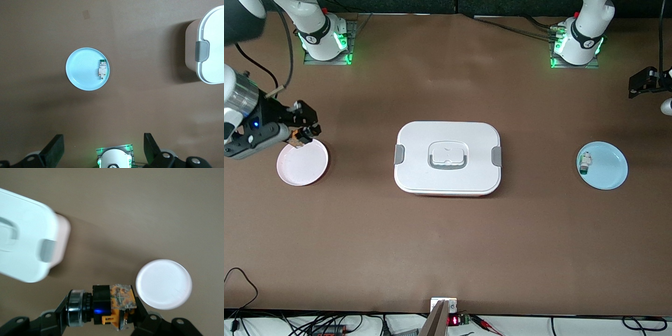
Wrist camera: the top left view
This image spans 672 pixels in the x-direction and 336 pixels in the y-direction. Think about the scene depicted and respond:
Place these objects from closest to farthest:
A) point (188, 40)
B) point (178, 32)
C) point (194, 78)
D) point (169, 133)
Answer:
point (188, 40) → point (178, 32) → point (194, 78) → point (169, 133)

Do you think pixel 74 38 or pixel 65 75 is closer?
pixel 74 38

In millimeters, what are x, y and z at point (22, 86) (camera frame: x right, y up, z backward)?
(-412, -4, -610)

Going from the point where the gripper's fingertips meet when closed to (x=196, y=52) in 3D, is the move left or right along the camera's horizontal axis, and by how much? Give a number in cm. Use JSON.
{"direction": "right", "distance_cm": 27.5}

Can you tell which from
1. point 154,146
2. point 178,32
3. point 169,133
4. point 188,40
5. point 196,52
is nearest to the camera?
point 154,146

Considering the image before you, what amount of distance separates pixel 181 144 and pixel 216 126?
7.65 inches

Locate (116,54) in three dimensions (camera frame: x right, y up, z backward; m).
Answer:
(0.016, 0.129, -0.570)

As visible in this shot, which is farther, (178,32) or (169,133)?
(169,133)

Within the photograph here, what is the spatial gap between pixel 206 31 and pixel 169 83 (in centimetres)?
26.1

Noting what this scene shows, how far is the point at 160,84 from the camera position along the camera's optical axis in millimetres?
612

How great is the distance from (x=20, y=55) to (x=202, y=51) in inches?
27.03

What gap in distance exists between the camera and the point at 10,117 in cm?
66.0

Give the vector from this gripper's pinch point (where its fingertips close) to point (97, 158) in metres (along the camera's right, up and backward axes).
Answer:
(-0.076, -0.342, -0.580)

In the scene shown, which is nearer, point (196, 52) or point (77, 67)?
point (196, 52)

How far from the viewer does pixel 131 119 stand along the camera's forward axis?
2.190 ft

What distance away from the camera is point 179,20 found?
0.529m

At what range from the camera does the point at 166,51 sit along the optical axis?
0.567 m

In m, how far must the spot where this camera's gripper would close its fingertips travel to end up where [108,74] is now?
0.430

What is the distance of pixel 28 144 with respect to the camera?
28.01 inches

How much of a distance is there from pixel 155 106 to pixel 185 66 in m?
0.223

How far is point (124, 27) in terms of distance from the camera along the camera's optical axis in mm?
537

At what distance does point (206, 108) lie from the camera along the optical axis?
65.1cm

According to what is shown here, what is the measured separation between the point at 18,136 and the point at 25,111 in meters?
0.163

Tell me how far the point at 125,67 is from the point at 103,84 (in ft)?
0.406

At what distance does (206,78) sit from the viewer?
1.455ft

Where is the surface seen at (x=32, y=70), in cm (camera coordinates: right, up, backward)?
(-35.1, 6.7, -58.8)

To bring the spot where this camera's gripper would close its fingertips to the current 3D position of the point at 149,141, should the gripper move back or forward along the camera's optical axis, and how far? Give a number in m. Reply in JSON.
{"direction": "back", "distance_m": 0.037}
